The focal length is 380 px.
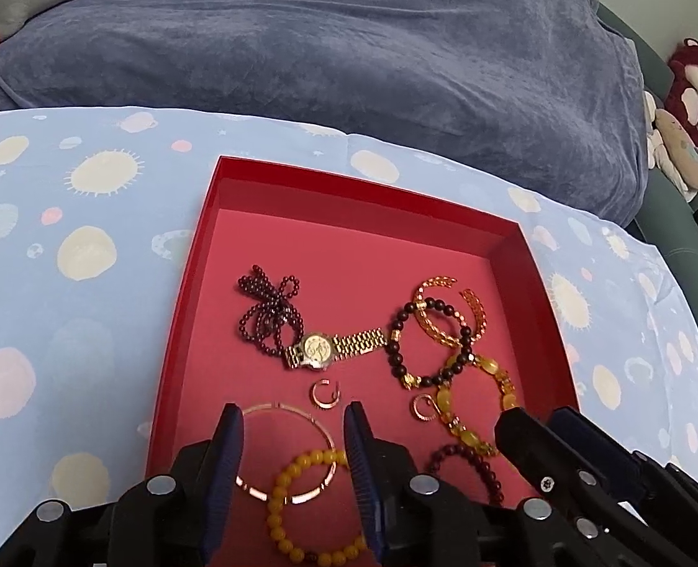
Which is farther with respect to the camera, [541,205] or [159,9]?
[159,9]

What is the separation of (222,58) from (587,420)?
786mm

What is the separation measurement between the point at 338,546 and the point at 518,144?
92.6 cm

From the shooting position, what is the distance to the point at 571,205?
0.96 meters

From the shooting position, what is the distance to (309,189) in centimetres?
26.4

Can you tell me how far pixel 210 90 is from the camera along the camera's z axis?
66.3 cm

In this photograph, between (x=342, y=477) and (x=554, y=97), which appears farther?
(x=554, y=97)

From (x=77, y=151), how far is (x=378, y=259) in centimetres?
28.9

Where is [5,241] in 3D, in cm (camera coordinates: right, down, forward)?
(-25.4, -3.9, 20.0)

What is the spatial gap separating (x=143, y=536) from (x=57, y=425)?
0.16 metres

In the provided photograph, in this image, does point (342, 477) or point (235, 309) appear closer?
point (342, 477)

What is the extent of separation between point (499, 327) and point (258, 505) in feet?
0.72

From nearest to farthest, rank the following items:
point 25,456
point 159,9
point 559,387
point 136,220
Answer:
point 25,456
point 559,387
point 136,220
point 159,9

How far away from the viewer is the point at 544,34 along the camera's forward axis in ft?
3.14

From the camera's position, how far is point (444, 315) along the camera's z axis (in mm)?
277

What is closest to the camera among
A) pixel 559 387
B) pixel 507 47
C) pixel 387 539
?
pixel 387 539

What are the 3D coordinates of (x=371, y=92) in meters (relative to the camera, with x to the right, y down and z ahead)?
(0.058, -0.398, 0.729)

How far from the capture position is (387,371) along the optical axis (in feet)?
0.77

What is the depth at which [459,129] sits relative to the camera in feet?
2.62

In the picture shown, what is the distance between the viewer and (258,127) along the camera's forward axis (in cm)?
35.7

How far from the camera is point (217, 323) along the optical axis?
218 millimetres

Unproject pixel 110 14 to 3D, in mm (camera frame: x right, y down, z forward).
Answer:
(-515, -653, 599)

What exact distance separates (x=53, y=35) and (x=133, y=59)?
0.792 feet
